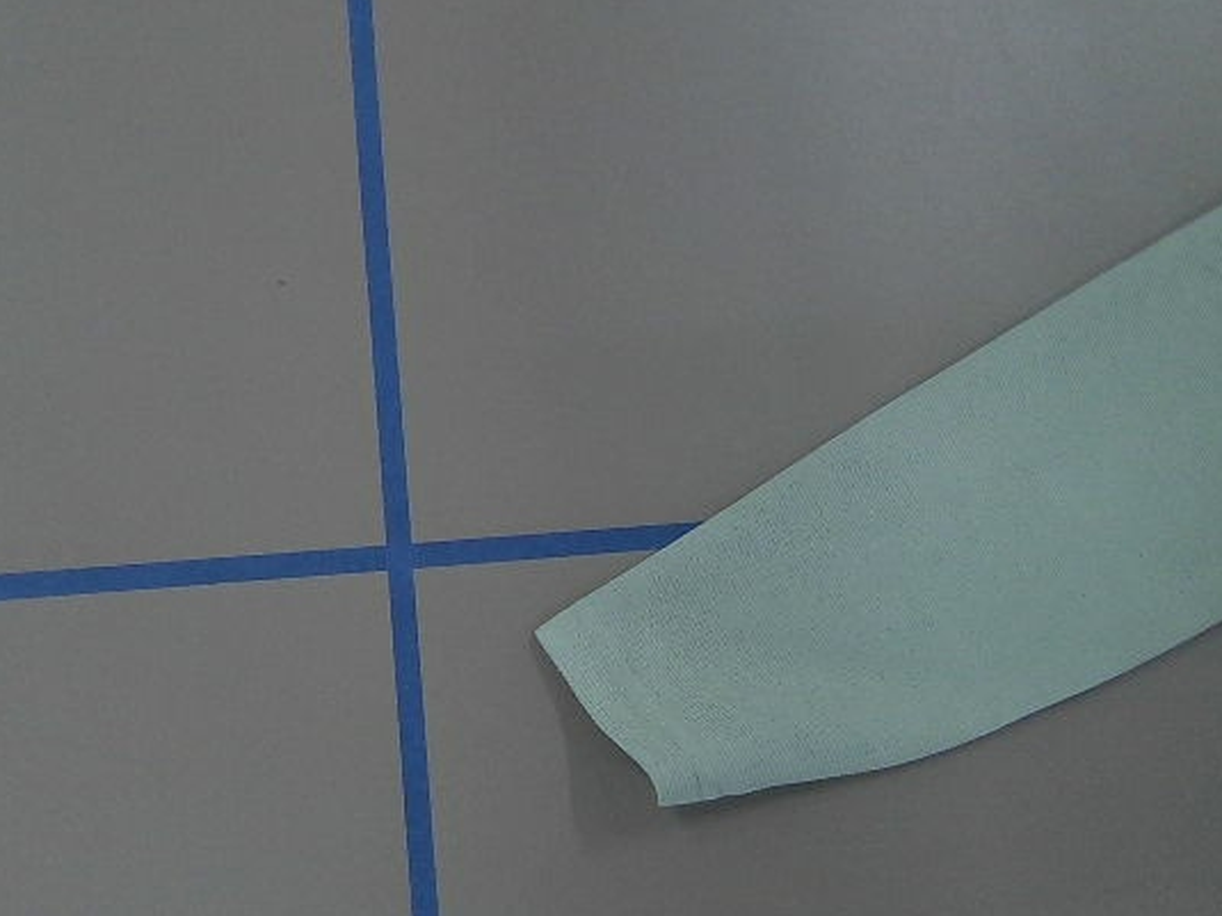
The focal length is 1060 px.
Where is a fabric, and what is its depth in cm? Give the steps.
Location: (1010, 535)
Edge pixels: (879, 412), (1054, 702)
Size in pixels = sqrt((1054 - 879)**2 + (702 - 412)**2) = 339 px
Real size ~ 13.6 cm
Depth = focal length * real size / size in pixels = 1060 * 13.6 / 339 = 42.5 cm
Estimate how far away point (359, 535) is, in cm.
41.4
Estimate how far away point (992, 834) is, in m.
0.422
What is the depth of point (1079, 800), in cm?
42.7
